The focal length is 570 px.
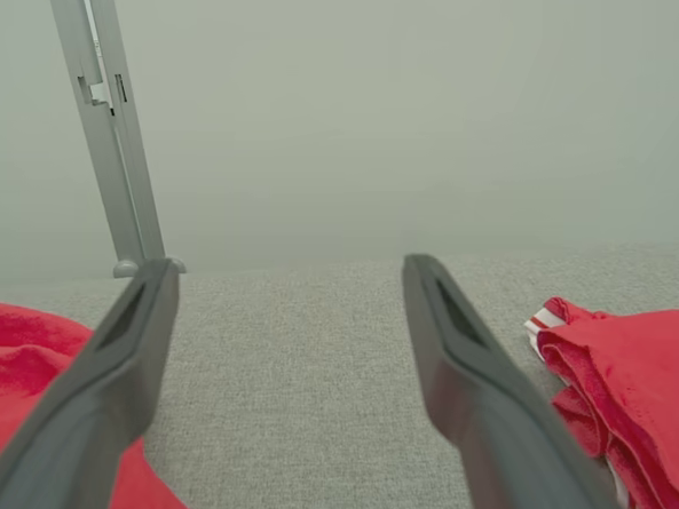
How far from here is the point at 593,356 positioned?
0.942 ft

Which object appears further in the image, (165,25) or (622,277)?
(165,25)

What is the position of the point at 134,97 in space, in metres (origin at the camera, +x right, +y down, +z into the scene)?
(-0.264, -0.203, 0.700)

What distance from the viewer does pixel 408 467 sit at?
0.286m

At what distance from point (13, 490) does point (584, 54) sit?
0.772 m

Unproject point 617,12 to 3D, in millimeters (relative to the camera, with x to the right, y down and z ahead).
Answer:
(323, -284, 686)

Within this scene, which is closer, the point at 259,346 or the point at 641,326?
the point at 641,326

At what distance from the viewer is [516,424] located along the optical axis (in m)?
0.078

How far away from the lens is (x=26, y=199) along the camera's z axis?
0.755 metres

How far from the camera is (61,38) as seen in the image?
663 mm

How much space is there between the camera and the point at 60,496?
0.206ft

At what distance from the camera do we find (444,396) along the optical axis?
91 millimetres

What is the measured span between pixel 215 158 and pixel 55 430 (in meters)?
0.701

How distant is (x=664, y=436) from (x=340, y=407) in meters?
0.151

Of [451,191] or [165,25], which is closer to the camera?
[165,25]

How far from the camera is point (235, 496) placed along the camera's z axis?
10.61 inches

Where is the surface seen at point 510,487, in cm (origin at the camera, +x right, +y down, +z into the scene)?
(2.0, 2.8, 7.2)

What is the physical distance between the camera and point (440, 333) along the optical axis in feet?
0.309

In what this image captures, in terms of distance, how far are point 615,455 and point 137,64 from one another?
648 millimetres

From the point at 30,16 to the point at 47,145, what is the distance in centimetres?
16.7

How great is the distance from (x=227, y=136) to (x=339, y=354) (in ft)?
1.467

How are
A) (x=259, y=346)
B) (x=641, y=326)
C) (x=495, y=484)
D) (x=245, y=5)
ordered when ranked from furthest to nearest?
(x=245, y=5), (x=259, y=346), (x=641, y=326), (x=495, y=484)

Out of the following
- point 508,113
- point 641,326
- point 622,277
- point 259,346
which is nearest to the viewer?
point 641,326
